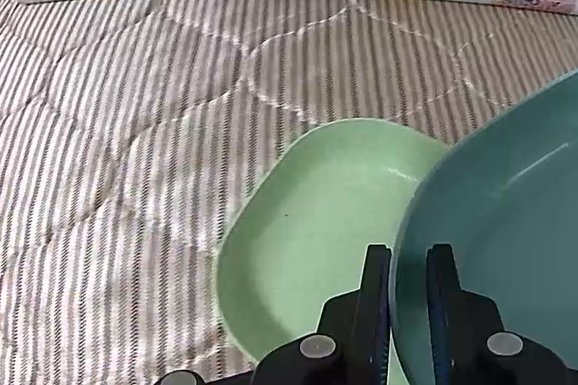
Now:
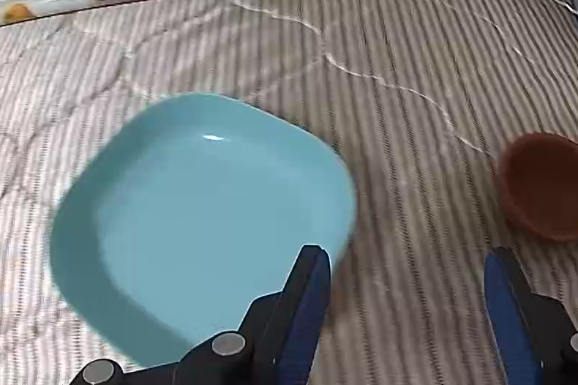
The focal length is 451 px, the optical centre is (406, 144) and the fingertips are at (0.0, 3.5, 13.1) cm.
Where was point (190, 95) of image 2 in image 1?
[361, 116]
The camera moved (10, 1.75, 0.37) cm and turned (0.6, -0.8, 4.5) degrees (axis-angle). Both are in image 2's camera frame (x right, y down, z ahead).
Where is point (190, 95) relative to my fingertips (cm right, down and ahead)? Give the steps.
Same point in image 1: (361, 116)
Lens distortion: too large to triangulate
Depth ≈ 23.4 cm
Right of the camera ≈ -12.3 cm
Down from the camera ≈ -2.8 cm
Offset = (right, down, depth) - fingertips = (-12.3, -2.8, 23.4) - (0.0, 3.5, 13.1) = (-12.3, -6.3, 10.3) cm
Between the fingers? no
